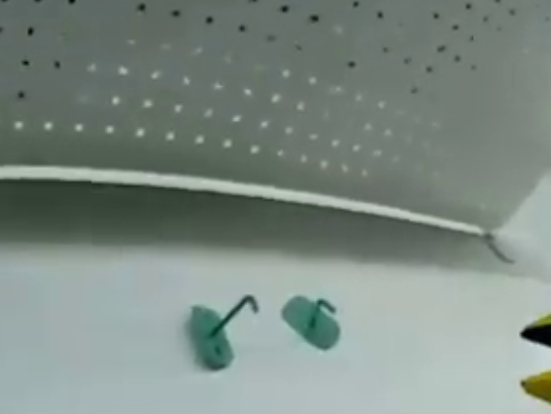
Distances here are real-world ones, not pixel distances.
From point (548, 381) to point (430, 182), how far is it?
0.328m

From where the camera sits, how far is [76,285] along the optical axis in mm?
254

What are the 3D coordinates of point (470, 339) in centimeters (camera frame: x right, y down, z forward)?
(18.6, 12.0, 35.8)

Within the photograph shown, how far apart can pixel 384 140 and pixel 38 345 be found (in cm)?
35.6

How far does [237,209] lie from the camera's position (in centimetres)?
38.8

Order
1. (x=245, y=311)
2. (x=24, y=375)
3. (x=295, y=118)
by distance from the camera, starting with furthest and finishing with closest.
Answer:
(x=295, y=118), (x=245, y=311), (x=24, y=375)

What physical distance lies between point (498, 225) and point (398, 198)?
221 mm

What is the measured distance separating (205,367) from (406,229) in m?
0.325

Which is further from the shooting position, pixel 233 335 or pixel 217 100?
pixel 217 100

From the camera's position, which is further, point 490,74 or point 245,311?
point 490,74

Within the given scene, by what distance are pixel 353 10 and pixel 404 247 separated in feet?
0.846

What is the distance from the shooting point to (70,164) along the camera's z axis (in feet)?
1.092

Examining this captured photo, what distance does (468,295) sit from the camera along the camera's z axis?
1.386 feet

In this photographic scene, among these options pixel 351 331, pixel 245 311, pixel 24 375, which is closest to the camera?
pixel 24 375

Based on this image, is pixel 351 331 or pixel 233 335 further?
pixel 351 331

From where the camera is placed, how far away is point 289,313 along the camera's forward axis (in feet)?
0.968

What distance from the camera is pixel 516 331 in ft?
1.330

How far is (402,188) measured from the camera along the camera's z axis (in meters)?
0.474

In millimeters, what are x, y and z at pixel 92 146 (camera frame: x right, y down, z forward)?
(-151, -58, 330)

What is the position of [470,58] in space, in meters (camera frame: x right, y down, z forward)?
(0.186, -0.161, 0.379)

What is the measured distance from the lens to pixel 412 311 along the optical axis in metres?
0.359

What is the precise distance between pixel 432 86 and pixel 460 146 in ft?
0.322

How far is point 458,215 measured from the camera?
0.537m
